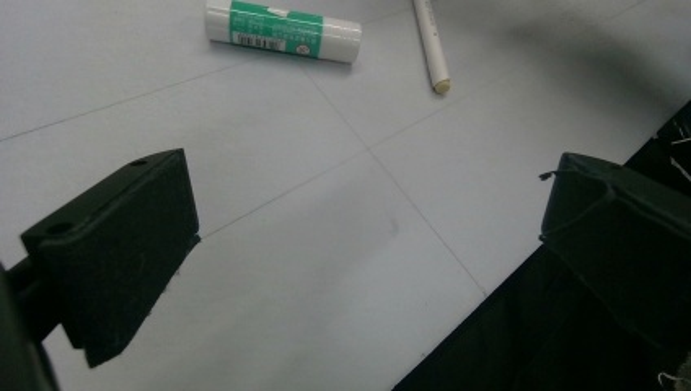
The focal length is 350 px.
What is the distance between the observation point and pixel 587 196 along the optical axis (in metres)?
0.074

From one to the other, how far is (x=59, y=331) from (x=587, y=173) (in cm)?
17.8

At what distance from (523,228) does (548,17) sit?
23.8 centimetres

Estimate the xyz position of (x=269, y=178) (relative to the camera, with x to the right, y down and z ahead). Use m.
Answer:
(-0.039, -0.009, 0.188)

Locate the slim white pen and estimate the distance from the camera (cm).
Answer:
(431, 43), 26.3 cm

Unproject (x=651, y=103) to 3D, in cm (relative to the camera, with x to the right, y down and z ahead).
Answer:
(26.9, -8.0, 30.6)

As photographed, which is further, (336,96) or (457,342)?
(336,96)

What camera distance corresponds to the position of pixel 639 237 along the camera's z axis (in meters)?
0.063

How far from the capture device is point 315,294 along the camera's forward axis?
0.166 meters

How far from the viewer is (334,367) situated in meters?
0.153

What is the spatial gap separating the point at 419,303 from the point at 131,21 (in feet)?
0.778

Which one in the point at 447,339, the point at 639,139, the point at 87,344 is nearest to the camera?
the point at 87,344

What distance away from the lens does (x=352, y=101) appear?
227 mm

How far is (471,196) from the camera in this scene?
0.703ft

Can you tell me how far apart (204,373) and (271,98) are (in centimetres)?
15.0

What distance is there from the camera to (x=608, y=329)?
19.8cm

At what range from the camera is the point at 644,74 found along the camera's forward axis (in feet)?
1.065

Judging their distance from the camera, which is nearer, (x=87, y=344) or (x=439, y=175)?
(x=87, y=344)
